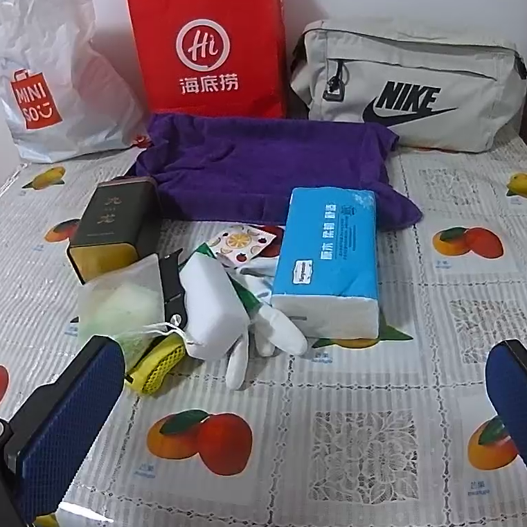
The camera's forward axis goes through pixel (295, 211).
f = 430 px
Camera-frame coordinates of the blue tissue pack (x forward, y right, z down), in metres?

(0.343, 0.016, 0.053)

